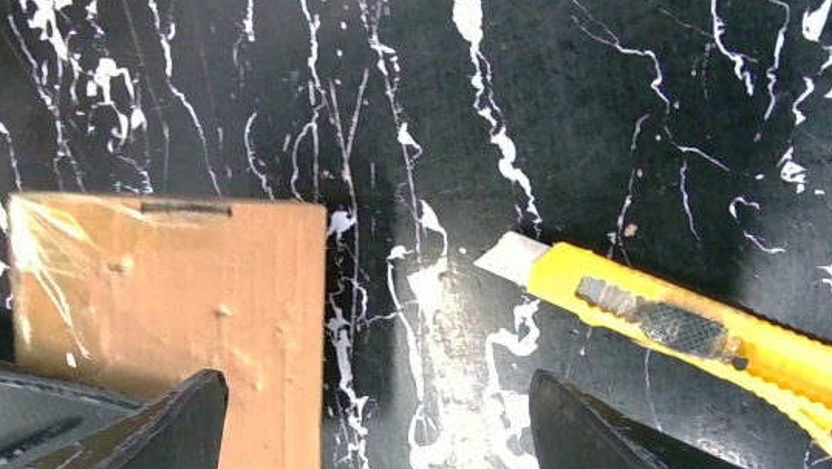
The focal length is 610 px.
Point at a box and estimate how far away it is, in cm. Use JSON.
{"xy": [143, 291], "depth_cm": 20.0}
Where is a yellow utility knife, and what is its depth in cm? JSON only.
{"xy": [820, 384], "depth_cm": 19.3}
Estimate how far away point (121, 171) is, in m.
0.313
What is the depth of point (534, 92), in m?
0.221
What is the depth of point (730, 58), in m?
0.193
